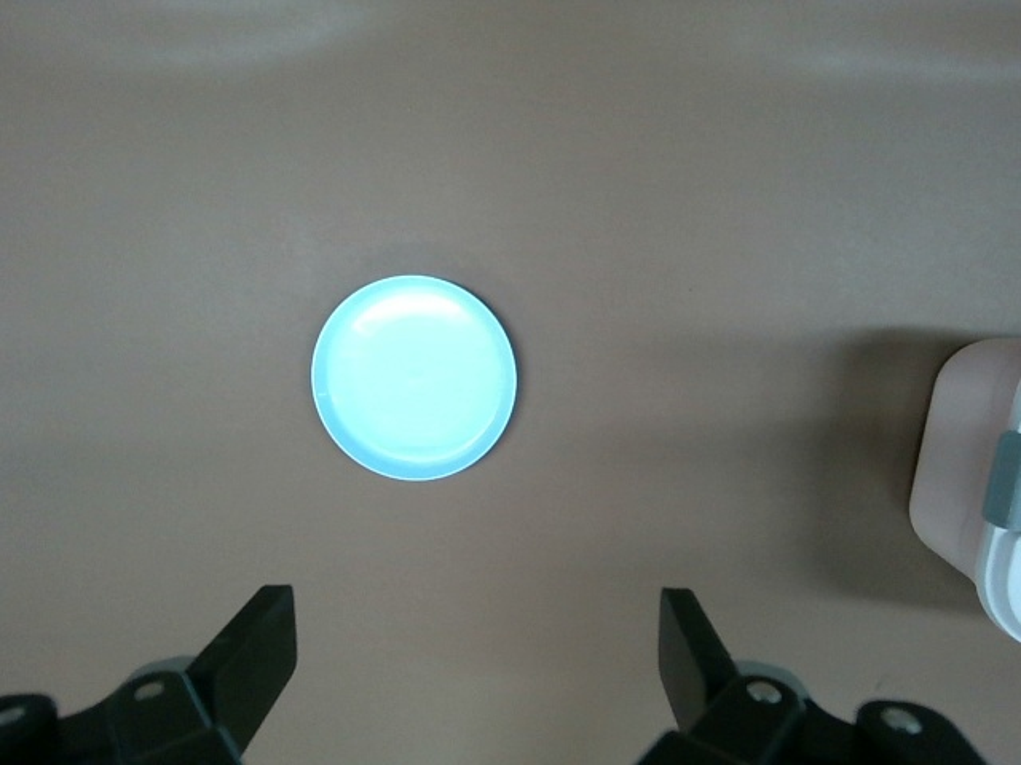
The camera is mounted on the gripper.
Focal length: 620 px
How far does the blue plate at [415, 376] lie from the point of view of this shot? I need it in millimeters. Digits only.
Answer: 570
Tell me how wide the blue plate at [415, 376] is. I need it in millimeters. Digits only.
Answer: 188
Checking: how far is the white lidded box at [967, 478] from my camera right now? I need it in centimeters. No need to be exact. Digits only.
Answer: 46
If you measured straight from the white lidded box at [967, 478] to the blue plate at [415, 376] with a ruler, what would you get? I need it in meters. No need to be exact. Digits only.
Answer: 0.45
